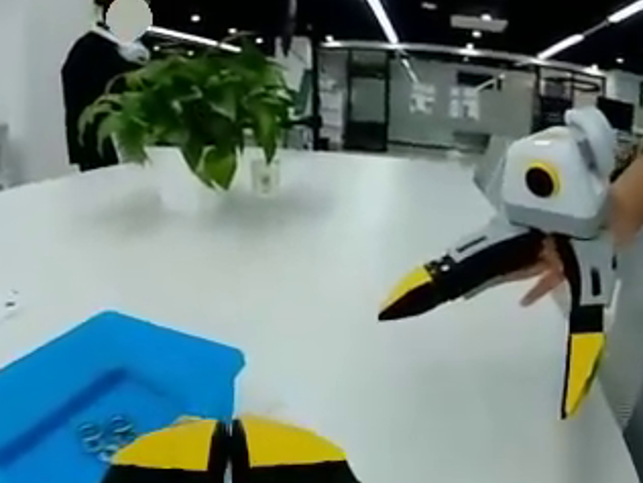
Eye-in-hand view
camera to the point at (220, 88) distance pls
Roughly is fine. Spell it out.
sixty-five centimetres

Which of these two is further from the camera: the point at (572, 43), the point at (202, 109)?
the point at (572, 43)

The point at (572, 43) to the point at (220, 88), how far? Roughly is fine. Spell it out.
six hundred fifty-four centimetres

